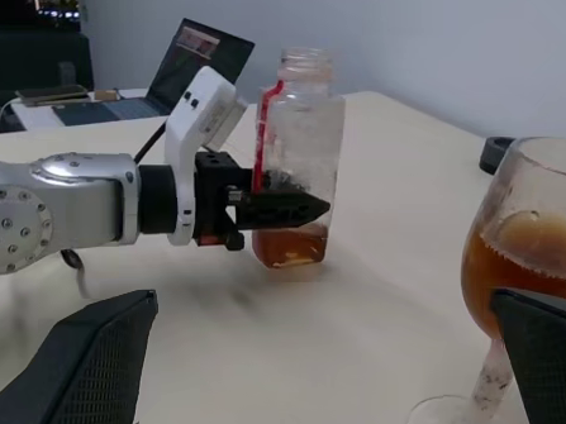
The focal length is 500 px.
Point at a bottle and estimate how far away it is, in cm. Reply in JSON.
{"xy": [299, 130], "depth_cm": 32.7}
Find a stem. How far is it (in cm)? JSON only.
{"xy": [496, 375], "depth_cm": 25.3}
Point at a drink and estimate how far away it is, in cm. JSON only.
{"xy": [538, 252], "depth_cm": 19.6}
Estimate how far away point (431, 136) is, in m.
0.729
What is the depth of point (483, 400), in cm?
26.9
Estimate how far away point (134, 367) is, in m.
0.089
